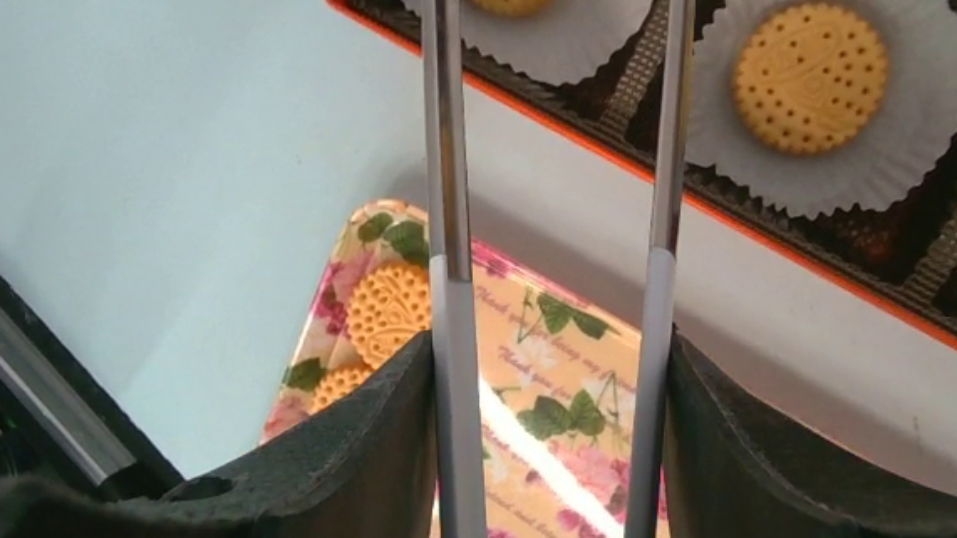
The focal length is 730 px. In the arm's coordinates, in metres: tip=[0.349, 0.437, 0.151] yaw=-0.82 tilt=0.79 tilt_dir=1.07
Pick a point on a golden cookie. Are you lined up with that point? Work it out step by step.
Golden cookie: at (812, 66)
Spot straight below the gripper: (656, 257)
Gap right in the image ≈ 0.051 m
Gap up in the image ≈ 0.067 m
Image right, in the arm's axes = (cos(yaw), sin(yaw)) = (cos(-0.82), sin(-0.82)) = (0.682, -0.731)
Image up, in the arm's axes = (-sin(yaw), cos(yaw)) = (0.731, 0.682)
Move = gap right · image right + gap up · image up = 0.051 · (0.682, -0.731) + 0.067 · (0.731, 0.682) = (0.084, 0.008) m
New position = tip + move = (0.349, 0.437) + (0.084, 0.008) = (0.433, 0.445) m
Distance to move = √(0.084² + 0.008²) = 0.084 m
Lined up (within 0.02 m)? 0.084 ≥ 0.02, so no
